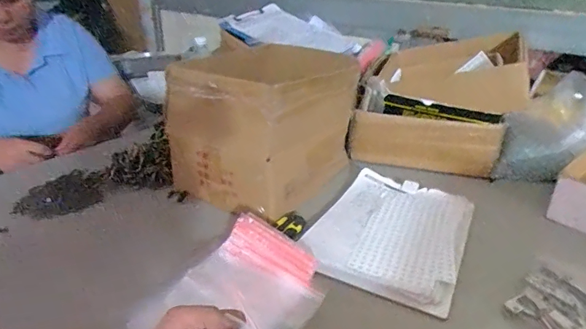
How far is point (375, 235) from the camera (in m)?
0.693
